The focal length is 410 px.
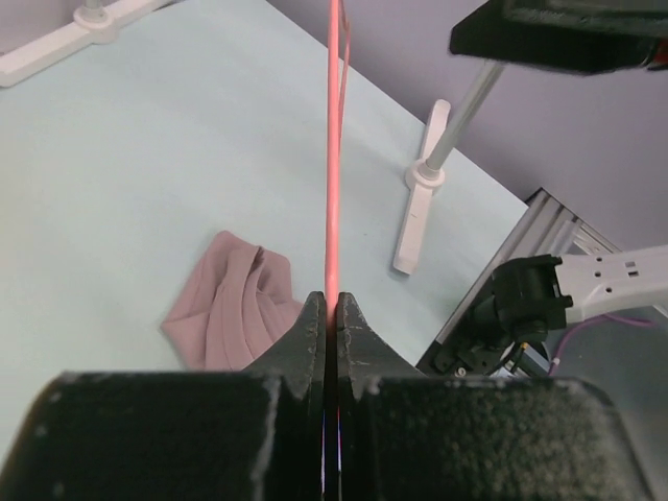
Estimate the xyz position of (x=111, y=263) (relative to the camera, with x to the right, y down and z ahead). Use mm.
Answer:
(-265, 12, 474)

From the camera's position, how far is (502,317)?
1.457 feet

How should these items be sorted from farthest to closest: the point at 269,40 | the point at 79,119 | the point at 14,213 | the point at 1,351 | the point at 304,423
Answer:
the point at 269,40
the point at 79,119
the point at 14,213
the point at 1,351
the point at 304,423

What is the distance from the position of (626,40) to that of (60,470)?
0.778 feet

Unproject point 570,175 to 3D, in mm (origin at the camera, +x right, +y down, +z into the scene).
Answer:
(391, -131, 680)

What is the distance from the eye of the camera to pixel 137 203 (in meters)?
0.519

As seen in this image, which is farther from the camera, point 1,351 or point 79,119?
point 79,119

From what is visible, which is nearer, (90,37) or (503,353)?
(503,353)

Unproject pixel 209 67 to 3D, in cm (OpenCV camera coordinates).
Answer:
(-21.1, -30.7, 66.7)

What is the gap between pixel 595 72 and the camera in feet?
0.654

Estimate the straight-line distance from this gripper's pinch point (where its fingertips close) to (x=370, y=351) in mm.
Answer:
59

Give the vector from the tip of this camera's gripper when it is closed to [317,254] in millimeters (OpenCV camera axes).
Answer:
(-25, -17, 399)

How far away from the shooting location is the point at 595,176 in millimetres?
654

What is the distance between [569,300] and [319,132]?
438 millimetres

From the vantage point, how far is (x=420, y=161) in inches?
25.39

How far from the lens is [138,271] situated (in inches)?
18.78

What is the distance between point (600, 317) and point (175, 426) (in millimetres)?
721

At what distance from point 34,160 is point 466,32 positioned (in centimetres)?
54.2

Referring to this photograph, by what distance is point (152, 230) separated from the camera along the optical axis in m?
0.507

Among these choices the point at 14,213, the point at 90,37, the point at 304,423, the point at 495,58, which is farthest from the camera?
the point at 90,37

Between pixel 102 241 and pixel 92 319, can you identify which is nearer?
pixel 92 319

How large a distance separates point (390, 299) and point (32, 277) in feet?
1.379

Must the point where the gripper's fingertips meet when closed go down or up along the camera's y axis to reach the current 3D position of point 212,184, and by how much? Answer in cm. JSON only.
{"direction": "up", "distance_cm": 11.3}

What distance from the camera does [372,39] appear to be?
752mm

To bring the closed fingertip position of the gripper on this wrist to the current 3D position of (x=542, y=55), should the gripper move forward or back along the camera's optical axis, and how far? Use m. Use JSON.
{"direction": "forward", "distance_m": 0.055}

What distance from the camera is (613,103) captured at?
1.889ft

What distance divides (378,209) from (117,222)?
35.2 cm
